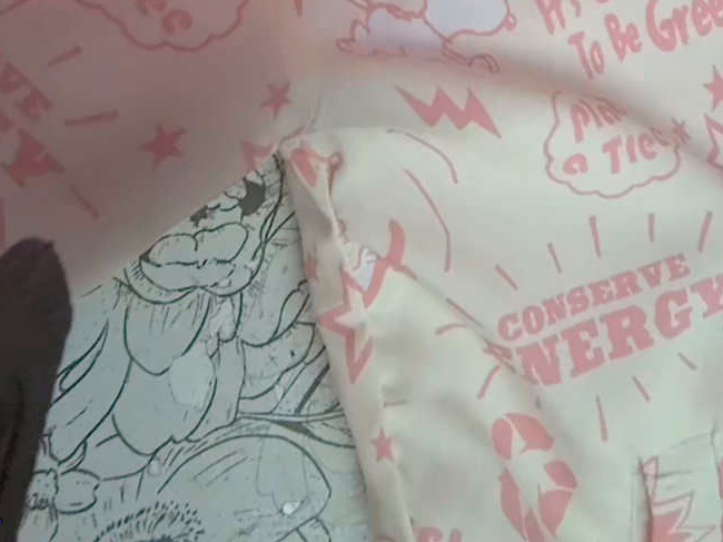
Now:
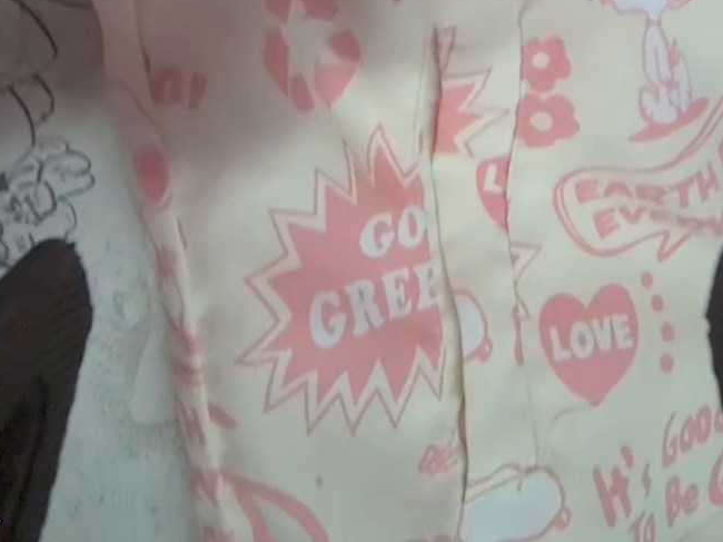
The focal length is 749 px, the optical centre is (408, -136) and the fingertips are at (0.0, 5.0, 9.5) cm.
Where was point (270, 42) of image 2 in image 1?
[504, 486]
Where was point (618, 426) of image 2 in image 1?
out of view
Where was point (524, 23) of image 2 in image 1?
[716, 444]
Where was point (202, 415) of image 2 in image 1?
out of view
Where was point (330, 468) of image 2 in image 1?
out of view
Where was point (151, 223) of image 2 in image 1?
out of view
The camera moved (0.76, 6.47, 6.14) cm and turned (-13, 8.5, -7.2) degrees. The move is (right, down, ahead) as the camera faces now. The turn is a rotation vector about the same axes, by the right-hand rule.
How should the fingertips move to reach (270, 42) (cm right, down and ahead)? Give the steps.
Same point in image 1: (504, 486)
Lens distortion: small, but non-square pixels can throw off triangulation
Depth ~ 15.7 cm
Right of the camera ~ -2.9 cm
Down from the camera ~ 3.5 cm
Offset = (right, down, depth) - fingertips = (-2.9, 3.5, 15.7) - (0.0, 5.0, 9.5) = (-2.9, -1.5, 6.2) cm
Between the fingers? no
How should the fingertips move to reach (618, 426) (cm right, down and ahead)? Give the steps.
Same point in image 1: out of view, so can't triangulate
Depth ~ 19.0 cm
Right of the camera ~ 5.4 cm
Down from the camera ~ 13.4 cm
Offset = (right, down, depth) - fingertips = (5.4, 13.4, 19.0) - (0.0, 5.0, 9.5) = (5.4, 8.4, 9.5) cm
Between the fingers? no
